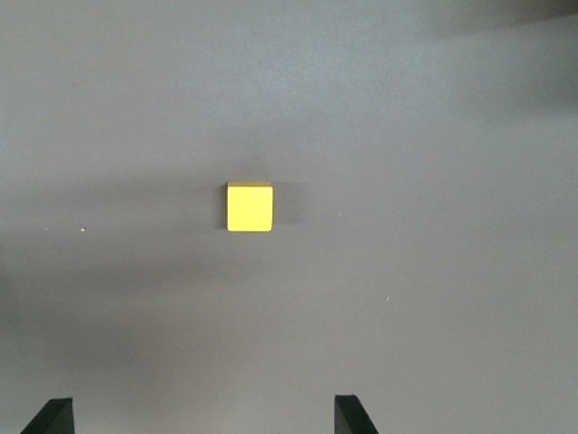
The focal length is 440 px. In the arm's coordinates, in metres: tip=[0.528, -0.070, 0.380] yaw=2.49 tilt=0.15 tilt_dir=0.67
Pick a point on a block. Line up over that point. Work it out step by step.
Block: at (250, 205)
Where the gripper would land: (231, 219)
Error right in the image ~ 0.021 m
Error up in the image ~ 0.016 m
Image right, in the arm's axes = (cos(yaw), sin(yaw)) = (cos(2.49), sin(2.49)) = (-0.795, 0.606)
Image up, in the arm's axes = (-sin(yaw), cos(yaw)) = (-0.606, -0.795)
Move = error right * image right + error up * image up = 0.021 * (-0.795, 0.606) + 0.016 * (-0.606, -0.795) = (-0.026, 0.000) m
Target = tip + move = (0.528, -0.070) + (-0.026, 0.000) = (0.502, -0.070) m
Distance to move = sqrt((-0.026)**2 + 0.000**2) = 0.026 m
Lined up to begin with (within 0.02 m)? 0.026 >= 0.02, so no
